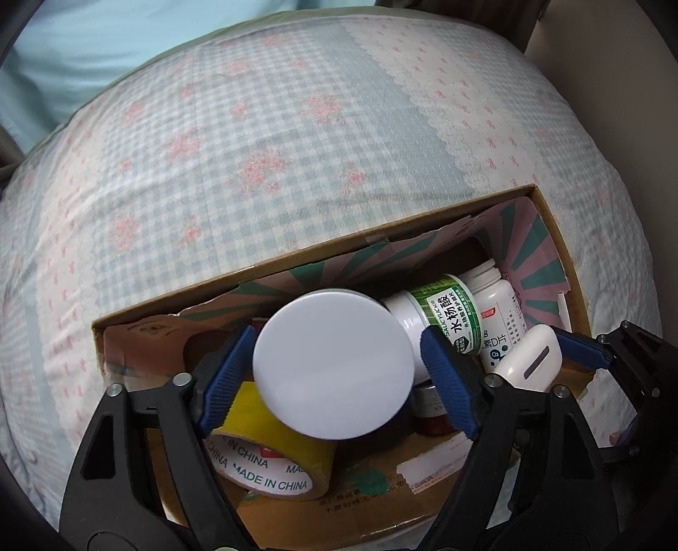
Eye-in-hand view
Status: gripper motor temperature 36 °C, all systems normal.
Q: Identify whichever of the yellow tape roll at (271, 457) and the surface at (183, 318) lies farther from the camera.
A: the yellow tape roll at (271, 457)
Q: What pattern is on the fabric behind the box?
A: Checks with pink flowers
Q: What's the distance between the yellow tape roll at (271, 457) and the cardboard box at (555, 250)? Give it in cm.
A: roughly 26.4 centimetres
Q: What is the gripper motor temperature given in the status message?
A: 36 °C
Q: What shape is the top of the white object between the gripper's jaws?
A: Its top is round.
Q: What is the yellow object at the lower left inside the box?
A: It is a roll of tape.
